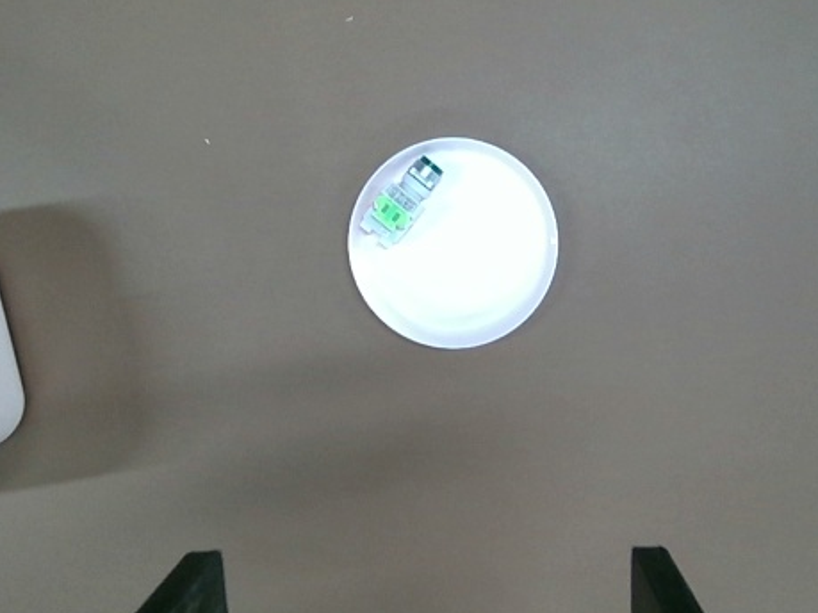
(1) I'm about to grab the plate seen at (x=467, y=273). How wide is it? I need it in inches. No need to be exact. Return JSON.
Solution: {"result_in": 7}
